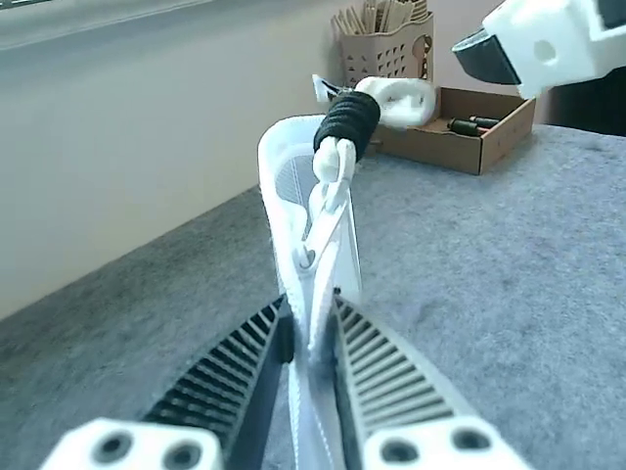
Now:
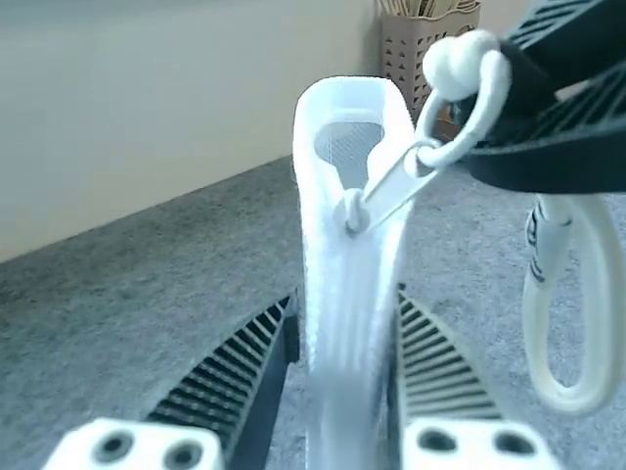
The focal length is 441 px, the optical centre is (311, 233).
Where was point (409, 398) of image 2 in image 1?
[362, 407]
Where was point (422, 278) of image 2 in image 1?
[407, 283]
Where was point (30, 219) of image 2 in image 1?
[26, 274]
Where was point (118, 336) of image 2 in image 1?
[123, 376]
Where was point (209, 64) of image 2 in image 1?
[182, 103]
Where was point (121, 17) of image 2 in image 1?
[92, 70]
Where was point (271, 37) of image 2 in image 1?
[238, 70]
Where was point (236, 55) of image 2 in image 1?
[206, 91]
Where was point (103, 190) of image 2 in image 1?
[93, 236]
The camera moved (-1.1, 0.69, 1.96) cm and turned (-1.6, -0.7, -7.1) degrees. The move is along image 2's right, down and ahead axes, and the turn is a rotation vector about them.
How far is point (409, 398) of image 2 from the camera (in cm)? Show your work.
In image 1: (362, 407)
Lens distortion: small
Corrected for the turn = (362, 407) rotated by (1.6, 0.7, 7.1) degrees = (346, 398)
Shift in x = 346 - 409 = -63 px
Pixels from centre = 346 - 311 = 35 px
Depth = (focal length · move right - pixels from centre · move ahead) / shift = (441 · (-1.1) - 35 · 1.96) / (-63) = (-485.1 - 68.6) / (-63) = -553.7 / (-63) = 8.8 cm
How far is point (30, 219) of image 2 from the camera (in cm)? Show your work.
In image 1: (26, 274)
Lens distortion: small
Corrected for the turn = (26, 274) rotated by (1.6, 0.7, 7.1) degrees = (32, 227)
Shift in y = 227 - 219 = 8 px, too small to triangulate
Depth ≈ 47.7 cm
